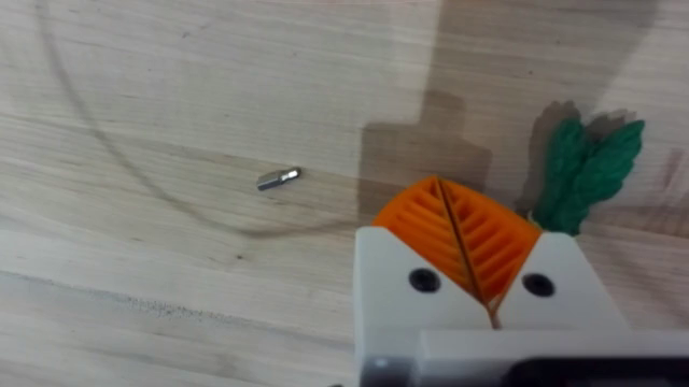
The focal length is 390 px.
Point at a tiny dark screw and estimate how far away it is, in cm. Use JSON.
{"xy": [279, 178], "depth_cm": 19.8}
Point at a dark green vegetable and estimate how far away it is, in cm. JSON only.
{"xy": [587, 171], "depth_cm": 16.1}
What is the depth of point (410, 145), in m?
0.181
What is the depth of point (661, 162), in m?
0.170
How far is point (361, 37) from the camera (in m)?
0.156
